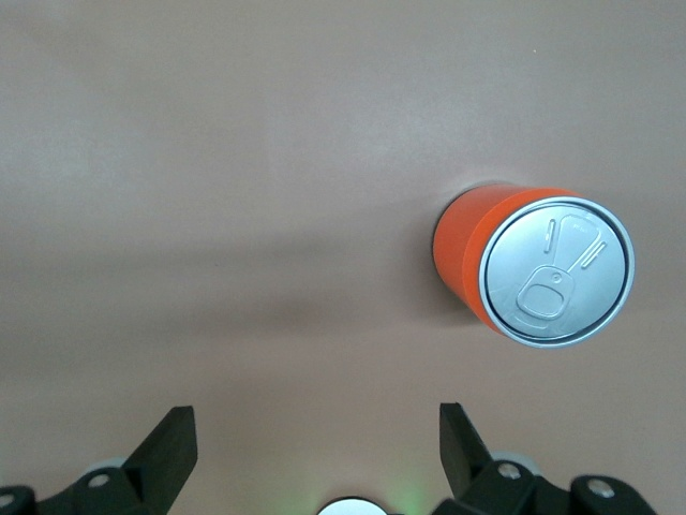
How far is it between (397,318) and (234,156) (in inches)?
13.83

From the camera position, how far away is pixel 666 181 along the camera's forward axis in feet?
1.995

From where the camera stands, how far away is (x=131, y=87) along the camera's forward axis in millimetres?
596

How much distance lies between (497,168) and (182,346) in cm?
56.6

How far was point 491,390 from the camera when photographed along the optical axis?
0.681 m

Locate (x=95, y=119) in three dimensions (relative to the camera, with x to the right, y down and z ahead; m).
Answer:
(-0.368, -0.205, 0.605)

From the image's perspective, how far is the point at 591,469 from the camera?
70.6 centimetres

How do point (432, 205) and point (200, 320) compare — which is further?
point (200, 320)

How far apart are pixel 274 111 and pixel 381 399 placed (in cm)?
48.4

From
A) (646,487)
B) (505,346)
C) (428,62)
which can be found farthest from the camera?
(646,487)

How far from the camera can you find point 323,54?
0.582 m

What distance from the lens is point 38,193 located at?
2.062 ft

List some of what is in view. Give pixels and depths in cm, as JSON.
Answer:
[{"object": "large orange can", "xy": [531, 262], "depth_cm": 44.1}]

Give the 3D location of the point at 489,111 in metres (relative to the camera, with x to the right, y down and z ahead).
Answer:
(0.207, -0.213, 0.594)

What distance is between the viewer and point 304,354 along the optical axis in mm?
675

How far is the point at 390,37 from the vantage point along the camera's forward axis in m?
0.576

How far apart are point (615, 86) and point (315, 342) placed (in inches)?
22.91

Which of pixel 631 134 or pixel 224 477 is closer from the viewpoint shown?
pixel 631 134
